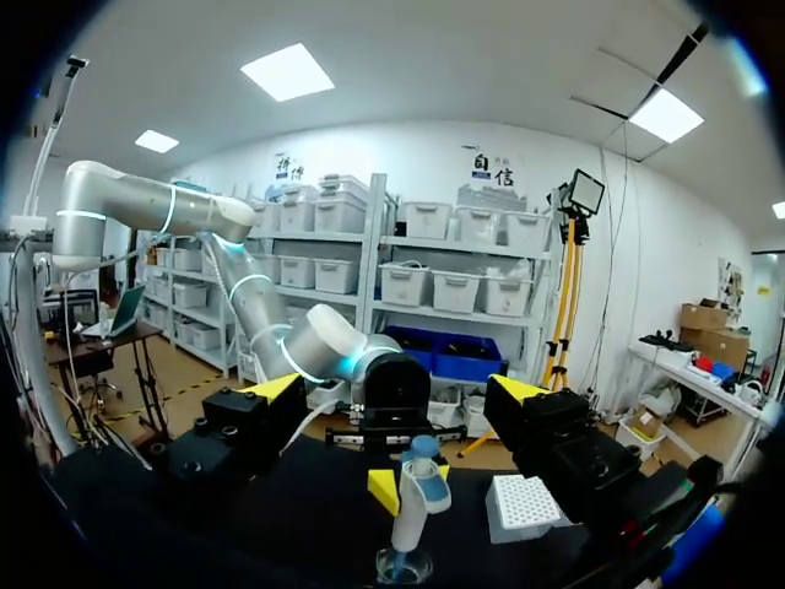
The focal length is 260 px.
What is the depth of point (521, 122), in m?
1.80
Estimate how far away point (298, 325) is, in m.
0.38
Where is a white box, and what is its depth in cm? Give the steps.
Pixel: (456, 288)
Edges: (435, 290), (476, 294)
Size in the image = √((476 − 435)² + (294 − 290)²) = 41 px
True size ≈ 24.3 cm
Distance = focal length × true size ÷ size in the image = 260 × 24.3 ÷ 41 = 154.1 cm
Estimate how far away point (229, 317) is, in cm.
216.5
